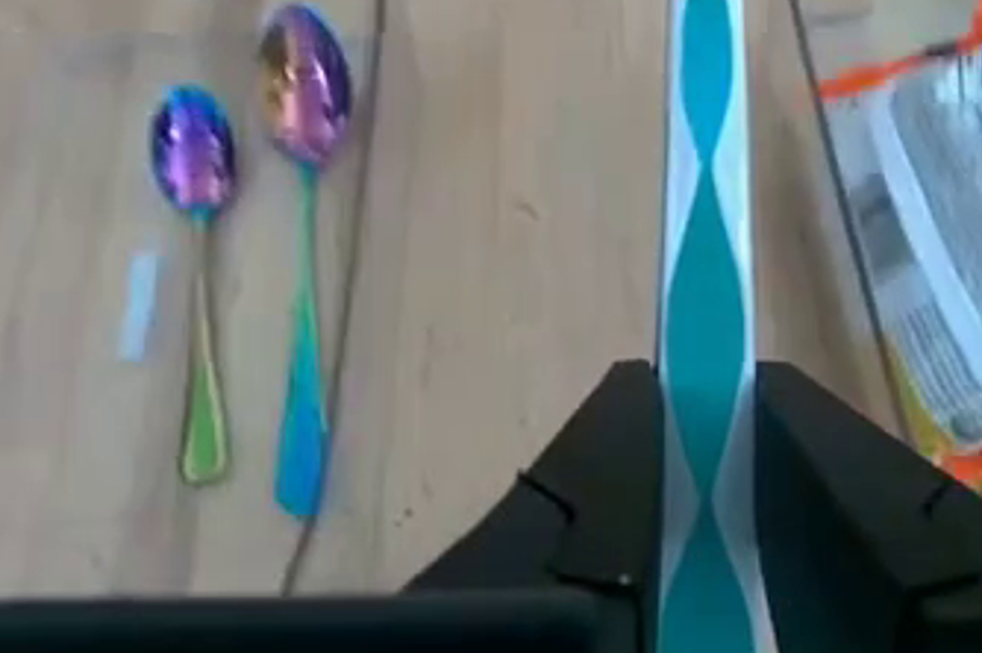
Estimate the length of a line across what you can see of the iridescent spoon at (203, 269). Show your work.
Physical span ≈ 13.7 cm
Opposite edges: (186, 85), (223, 475)
Span in pixels = sqrt((223 - 186)^2 + (475 - 85)^2) = 392 px
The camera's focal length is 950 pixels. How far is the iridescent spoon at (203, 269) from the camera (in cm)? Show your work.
Depth = focal length * physical span / span in pixels = 950 * 13.7 / 392 = 33.2 cm
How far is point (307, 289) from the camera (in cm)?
32.8
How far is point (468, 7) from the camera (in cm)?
37.1
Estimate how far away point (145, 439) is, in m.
0.309
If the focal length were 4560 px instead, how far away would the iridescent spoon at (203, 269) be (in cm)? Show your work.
Depth = focal length * physical span / span in pixels = 4560 * 13.7 / 392 = 159.4 cm
